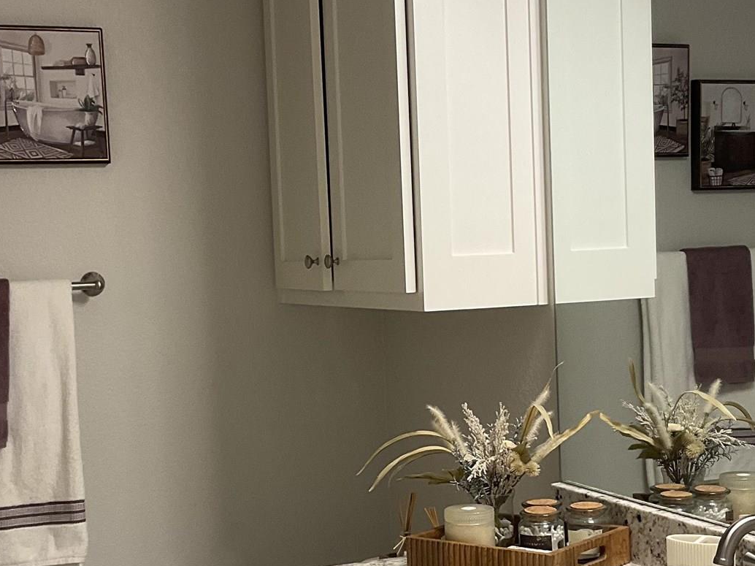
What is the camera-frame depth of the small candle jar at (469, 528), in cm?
243.6
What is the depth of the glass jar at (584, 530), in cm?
245.6
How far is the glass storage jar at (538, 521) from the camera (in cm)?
243.1
